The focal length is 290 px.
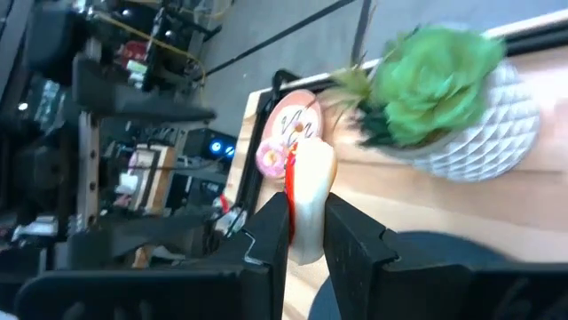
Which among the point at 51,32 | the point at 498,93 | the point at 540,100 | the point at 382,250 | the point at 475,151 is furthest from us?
the point at 540,100

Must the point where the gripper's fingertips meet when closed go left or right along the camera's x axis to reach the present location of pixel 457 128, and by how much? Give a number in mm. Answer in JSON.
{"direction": "right", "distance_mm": 127}

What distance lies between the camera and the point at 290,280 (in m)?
0.525

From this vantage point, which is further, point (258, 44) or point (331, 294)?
point (258, 44)

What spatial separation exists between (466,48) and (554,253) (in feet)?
0.669

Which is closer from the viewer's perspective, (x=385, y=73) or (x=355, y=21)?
(x=385, y=73)

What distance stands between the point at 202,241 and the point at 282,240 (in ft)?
1.888

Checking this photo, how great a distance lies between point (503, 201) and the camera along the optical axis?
296 millimetres

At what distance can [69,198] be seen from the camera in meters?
0.168

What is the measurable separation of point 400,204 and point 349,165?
115 millimetres

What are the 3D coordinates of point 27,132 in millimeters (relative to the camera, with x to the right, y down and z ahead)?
(-141, -15, 157)

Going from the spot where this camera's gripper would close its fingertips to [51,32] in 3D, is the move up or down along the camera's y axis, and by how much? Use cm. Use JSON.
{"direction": "up", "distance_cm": 8.8}

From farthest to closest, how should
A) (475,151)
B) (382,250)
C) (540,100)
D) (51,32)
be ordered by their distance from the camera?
(540,100), (475,151), (51,32), (382,250)

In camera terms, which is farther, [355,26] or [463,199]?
[355,26]

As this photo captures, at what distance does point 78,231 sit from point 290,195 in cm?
14.9

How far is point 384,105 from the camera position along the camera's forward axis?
253 mm

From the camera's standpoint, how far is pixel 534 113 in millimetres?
272

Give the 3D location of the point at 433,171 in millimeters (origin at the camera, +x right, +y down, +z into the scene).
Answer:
(156, 13, 296)

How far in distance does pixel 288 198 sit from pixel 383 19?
72.25 inches

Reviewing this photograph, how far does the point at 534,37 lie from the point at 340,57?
1.682 m

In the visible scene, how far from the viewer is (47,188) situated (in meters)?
0.158

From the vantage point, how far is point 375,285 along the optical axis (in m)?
0.061

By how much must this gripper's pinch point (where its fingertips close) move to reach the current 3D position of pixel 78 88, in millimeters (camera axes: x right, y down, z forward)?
(-123, -57, 48)

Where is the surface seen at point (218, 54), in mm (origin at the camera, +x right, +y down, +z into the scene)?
(-885, -1447, 4016)

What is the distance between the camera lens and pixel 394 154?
27.2 centimetres

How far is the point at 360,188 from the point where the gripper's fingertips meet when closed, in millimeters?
360

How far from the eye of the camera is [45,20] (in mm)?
158
